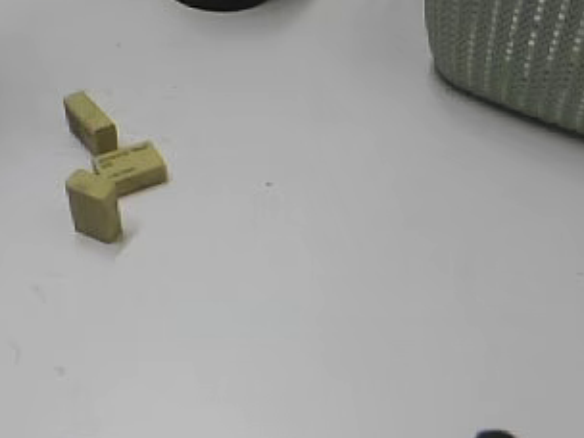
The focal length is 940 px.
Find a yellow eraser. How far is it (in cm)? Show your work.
Pixel: (93, 194)
Edge pixels: (87, 172), (102, 241)
Apparent span = √((102 - 87)² + (241 - 172)²) = 71 px
Real span ≈ 3.4 cm
Distance = focal length · real span / apparent span = 940 · 3.4 / 71 = 45.0 cm
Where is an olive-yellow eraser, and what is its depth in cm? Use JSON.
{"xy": [135, 168], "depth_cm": 46.6}
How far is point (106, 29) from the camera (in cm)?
55.1
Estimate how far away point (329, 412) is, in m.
0.395
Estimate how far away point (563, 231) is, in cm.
46.0
